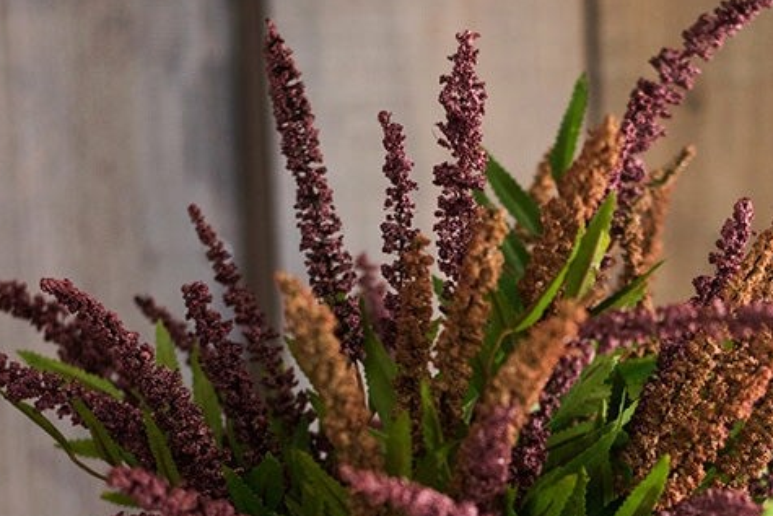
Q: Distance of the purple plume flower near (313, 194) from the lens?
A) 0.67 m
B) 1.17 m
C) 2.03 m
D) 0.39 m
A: B)
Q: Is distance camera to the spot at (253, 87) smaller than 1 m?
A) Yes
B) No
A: B)
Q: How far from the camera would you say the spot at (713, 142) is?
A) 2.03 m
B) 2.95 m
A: A)
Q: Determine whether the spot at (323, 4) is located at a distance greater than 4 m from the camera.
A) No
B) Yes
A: A)
